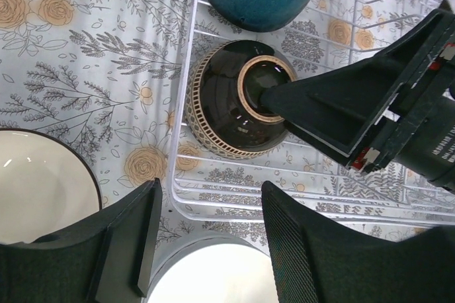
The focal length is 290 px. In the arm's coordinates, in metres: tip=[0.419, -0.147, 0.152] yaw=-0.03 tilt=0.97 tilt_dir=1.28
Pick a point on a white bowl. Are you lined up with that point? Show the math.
White bowl: pixel (16, 189)
Going straight down, the gripper lands at: (161, 172)
Offset right in the image ~ -0.123 m
Offset up in the image ~ -0.014 m
Image right, in the arm's axes = (cos(yaw), sin(yaw)) = (cos(-0.03), sin(-0.03)) = (1.000, -0.030)
Image up, in the arm's axes = (-sin(yaw), cos(yaw)) = (0.030, 1.000)
Move = offset right * image right + offset up * image up = -0.123 * (1.000, -0.030) + (-0.014) * (0.030, 1.000) = (-0.123, -0.010) m
Target = tip + move = (0.419, -0.147) + (-0.123, -0.010) = (0.296, -0.157) m
Length of the move = sqrt((-0.123)**2 + (-0.010)**2) = 0.123 m
Lined up (within 0.02 m)? 0.123 >= 0.02, so no
